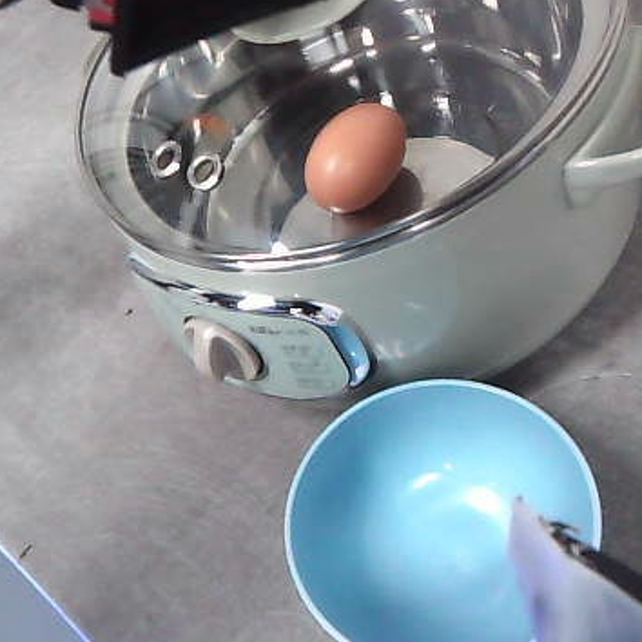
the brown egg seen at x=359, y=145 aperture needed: 6 centimeters
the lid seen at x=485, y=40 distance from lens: 40 centimeters
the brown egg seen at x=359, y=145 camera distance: 39 centimeters
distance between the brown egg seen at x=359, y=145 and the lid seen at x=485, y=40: 8 centimeters
